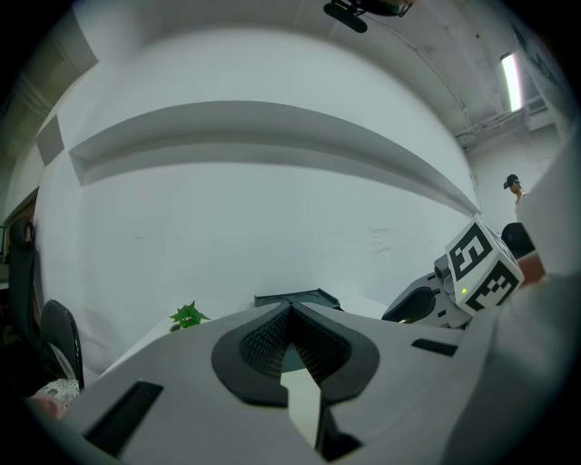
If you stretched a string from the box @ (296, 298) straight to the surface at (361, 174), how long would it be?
26.1 in
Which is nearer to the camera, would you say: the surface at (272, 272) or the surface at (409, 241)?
the surface at (272, 272)
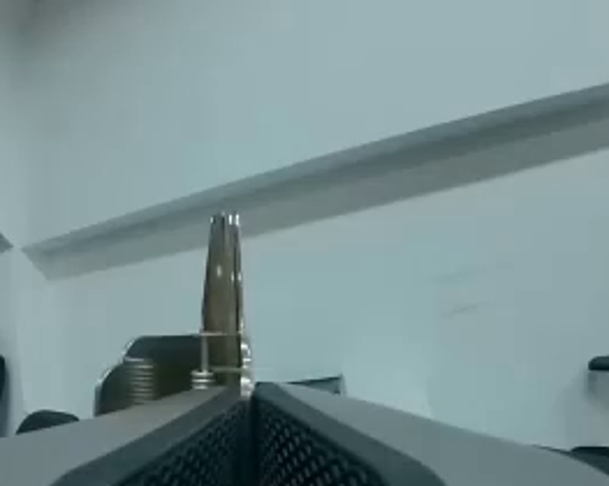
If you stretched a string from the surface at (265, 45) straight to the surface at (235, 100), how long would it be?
9.4 in
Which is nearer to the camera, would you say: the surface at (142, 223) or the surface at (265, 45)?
the surface at (265, 45)
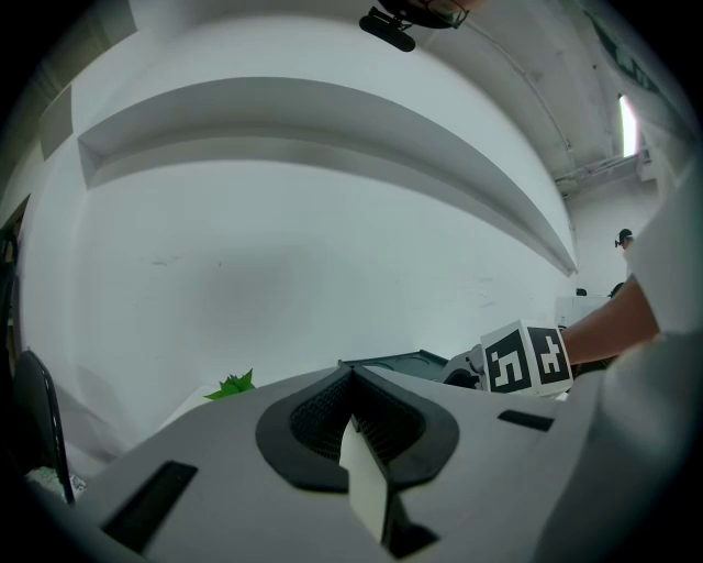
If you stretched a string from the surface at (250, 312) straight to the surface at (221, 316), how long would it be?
2.8 in
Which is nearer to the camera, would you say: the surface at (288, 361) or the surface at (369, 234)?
the surface at (288, 361)
